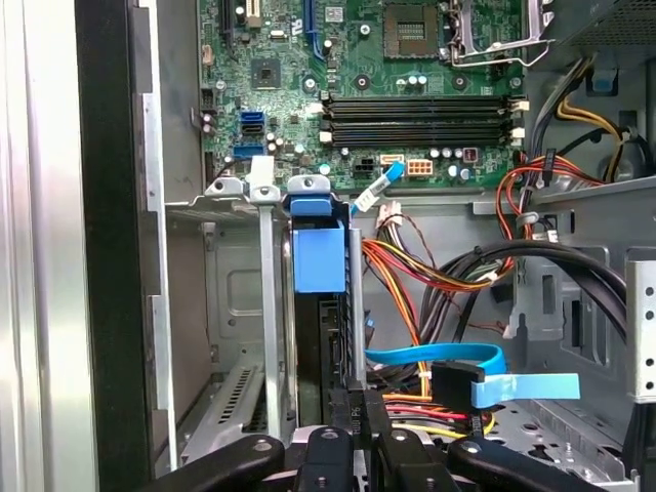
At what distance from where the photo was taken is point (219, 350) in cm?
32.1

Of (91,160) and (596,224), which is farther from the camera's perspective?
(596,224)

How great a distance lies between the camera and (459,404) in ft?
0.416

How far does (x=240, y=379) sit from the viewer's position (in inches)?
11.21

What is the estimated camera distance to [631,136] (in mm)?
325

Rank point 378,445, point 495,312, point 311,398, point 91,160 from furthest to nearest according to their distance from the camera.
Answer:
point 495,312
point 311,398
point 91,160
point 378,445

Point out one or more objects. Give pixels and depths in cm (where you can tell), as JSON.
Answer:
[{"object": "flat blue data cable", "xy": [447, 352]}, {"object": "green motherboard", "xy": [338, 73], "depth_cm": 30.7}, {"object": "disk", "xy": [325, 349], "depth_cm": 17.4}]

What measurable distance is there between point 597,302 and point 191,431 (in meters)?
0.228

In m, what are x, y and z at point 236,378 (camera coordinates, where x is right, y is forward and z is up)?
(-0.065, 0.288, -0.091)

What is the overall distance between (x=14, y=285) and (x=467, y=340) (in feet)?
1.202

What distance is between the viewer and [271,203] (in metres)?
0.168

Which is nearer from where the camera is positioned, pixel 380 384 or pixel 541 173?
pixel 380 384

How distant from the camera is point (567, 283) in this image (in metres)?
0.276

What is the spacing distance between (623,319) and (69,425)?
1.289ft

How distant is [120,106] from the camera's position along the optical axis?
0.147m

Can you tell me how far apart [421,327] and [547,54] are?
222 millimetres

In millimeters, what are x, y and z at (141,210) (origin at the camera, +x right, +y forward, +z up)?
(-70, 153, 15)

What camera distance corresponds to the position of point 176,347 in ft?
0.760
